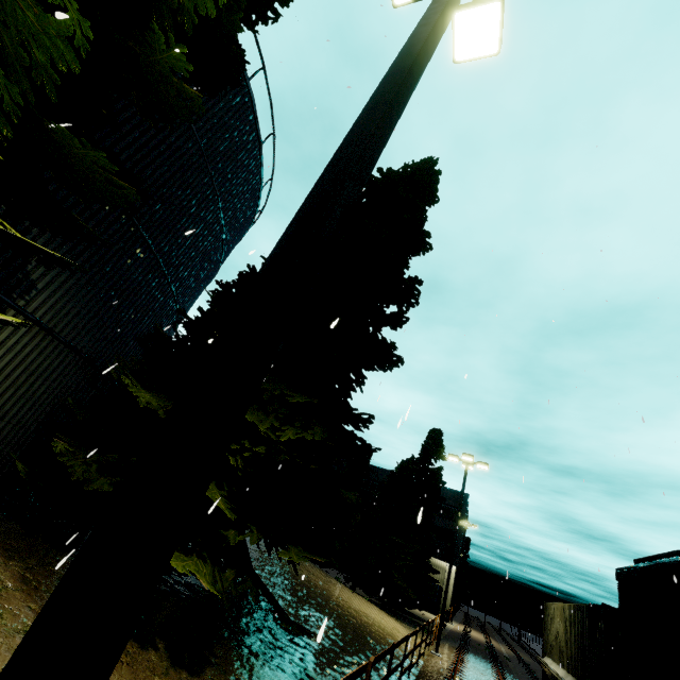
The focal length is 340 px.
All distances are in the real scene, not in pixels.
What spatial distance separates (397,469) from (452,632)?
45.6 ft

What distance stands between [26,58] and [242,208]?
10.9 m

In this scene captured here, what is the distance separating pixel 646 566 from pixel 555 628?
1336cm

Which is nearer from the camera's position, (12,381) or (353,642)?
(12,381)

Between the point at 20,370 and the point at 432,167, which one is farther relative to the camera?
the point at 432,167

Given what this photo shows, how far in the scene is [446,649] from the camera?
19.3m

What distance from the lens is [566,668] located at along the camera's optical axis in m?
14.1

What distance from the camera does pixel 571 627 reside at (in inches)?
560

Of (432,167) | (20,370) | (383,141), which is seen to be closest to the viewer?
(383,141)

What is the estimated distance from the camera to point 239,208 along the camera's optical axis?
42.2 feet

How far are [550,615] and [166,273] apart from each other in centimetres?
2478

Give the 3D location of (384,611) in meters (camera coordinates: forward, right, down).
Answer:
(23.39, 3.03, 18.68)

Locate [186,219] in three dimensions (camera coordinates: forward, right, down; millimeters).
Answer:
(9930, -4484, -3522)

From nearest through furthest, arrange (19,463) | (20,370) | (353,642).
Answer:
1. (19,463)
2. (20,370)
3. (353,642)

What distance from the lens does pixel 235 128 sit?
10.8m

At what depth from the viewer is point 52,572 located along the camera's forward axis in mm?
5582

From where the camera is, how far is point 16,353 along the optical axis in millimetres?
6586

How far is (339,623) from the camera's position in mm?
11945

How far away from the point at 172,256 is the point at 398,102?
367 inches

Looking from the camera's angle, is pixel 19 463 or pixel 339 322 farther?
pixel 339 322

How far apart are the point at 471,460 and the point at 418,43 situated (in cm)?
2227

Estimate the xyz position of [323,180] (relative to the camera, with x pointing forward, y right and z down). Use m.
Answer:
(1.81, -0.09, -0.85)

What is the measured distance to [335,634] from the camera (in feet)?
33.9
